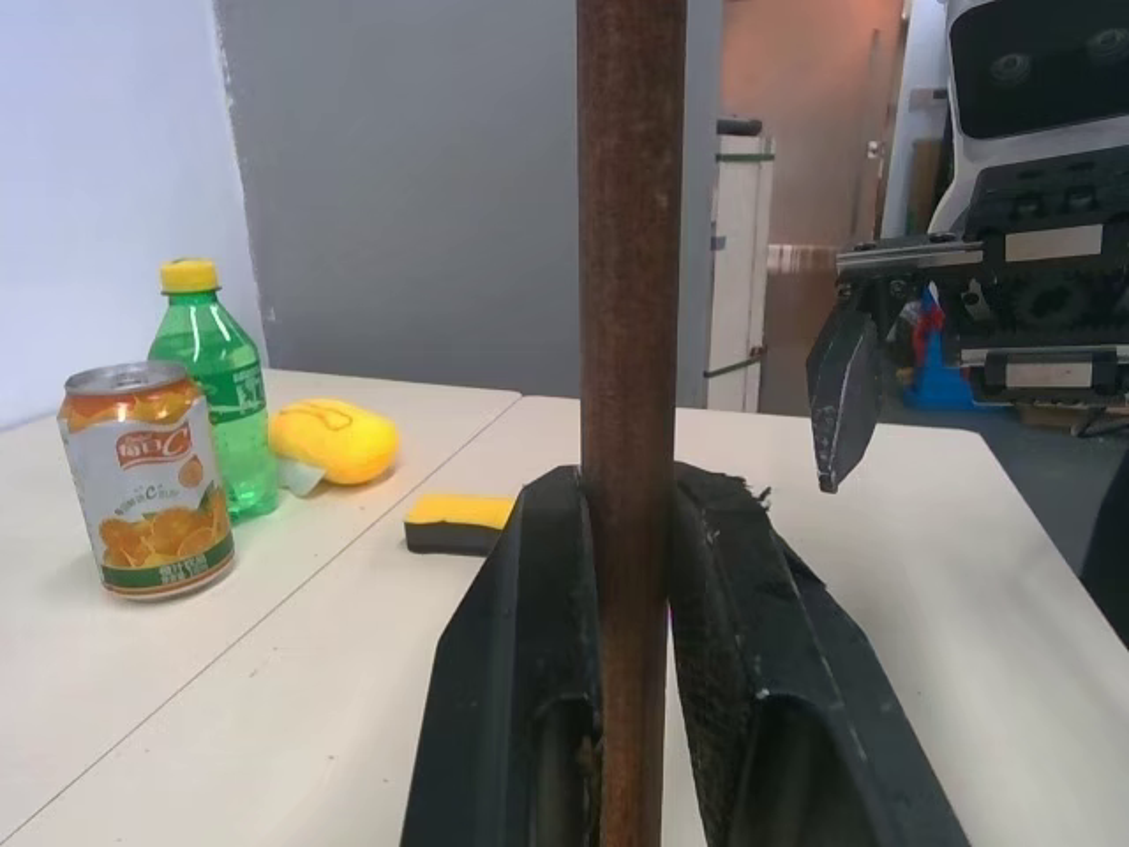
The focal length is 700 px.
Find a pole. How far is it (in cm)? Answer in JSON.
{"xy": [628, 39], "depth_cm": 7.3}
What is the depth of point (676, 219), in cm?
8.0
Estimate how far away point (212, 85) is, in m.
0.775
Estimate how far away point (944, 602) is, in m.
0.345
